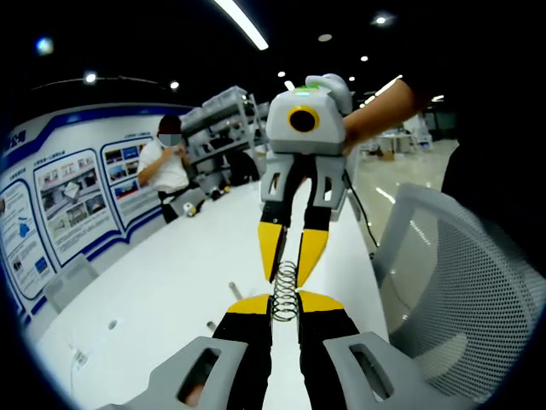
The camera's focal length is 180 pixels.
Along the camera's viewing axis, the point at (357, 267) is 31.3 cm out.
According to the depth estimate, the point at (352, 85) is 423.5 cm from the camera.
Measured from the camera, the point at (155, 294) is 37.6 cm away.
